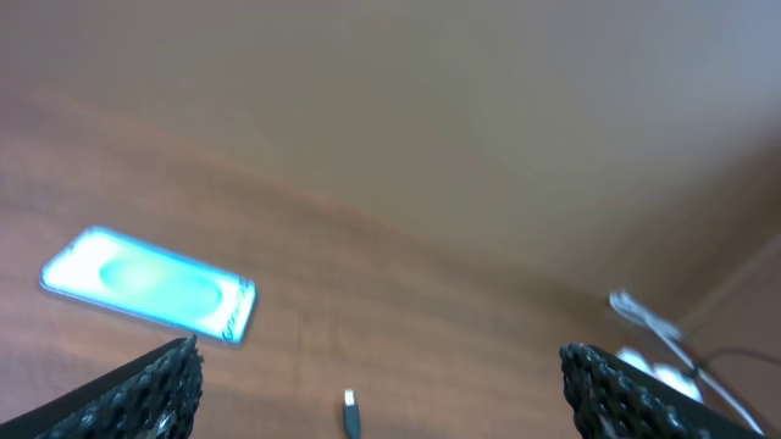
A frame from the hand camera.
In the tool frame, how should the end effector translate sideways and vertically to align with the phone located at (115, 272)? 22.1 cm left; 10.4 cm down
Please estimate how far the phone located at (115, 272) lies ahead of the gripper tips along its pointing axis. ~19.3 cm
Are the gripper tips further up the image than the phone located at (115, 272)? no
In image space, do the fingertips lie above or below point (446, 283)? below
